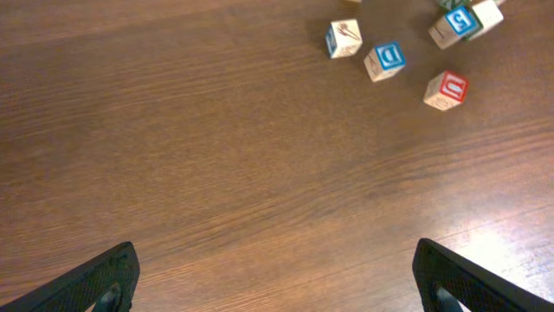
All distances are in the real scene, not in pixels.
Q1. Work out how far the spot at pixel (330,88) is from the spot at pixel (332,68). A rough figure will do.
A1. 0.03 m

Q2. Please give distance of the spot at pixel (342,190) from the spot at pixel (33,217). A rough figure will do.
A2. 0.33 m

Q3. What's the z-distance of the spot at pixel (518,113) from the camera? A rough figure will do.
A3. 0.35 m

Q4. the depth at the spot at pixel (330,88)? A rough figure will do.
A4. 0.34 m

